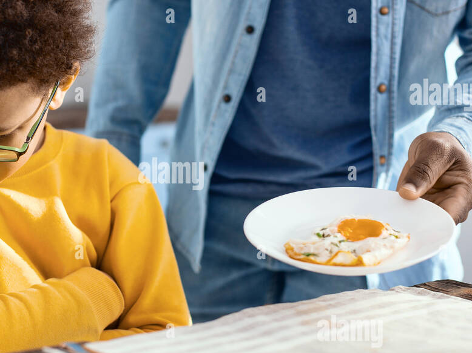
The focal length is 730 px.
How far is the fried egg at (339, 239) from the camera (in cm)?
87.9
